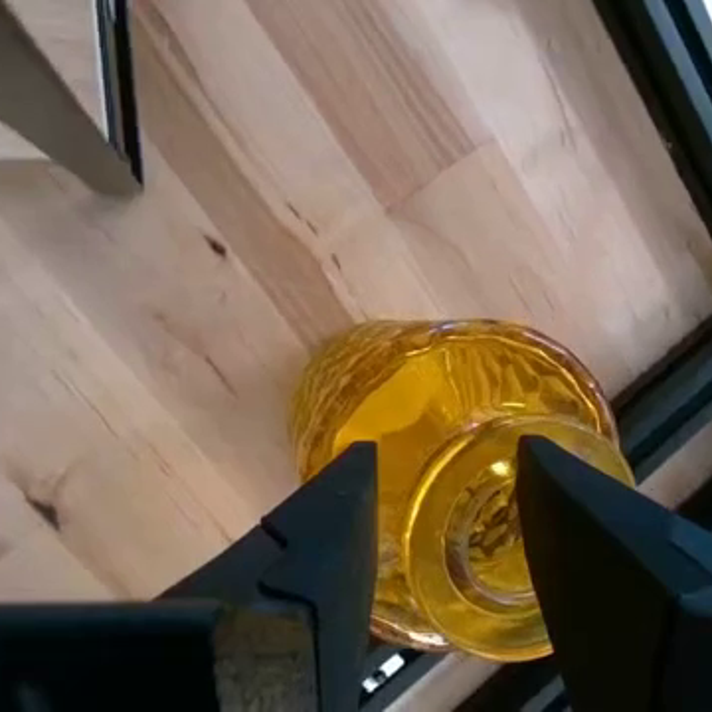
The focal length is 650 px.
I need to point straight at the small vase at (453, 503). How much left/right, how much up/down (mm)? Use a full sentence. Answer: The lateral and vertical move bringing the gripper in line with the small vase at (453, 503) is 0 mm to the left and 6 mm down.
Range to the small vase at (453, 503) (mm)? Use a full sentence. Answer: From the viewpoint of this photo, the small vase at (453, 503) is 110 mm away.
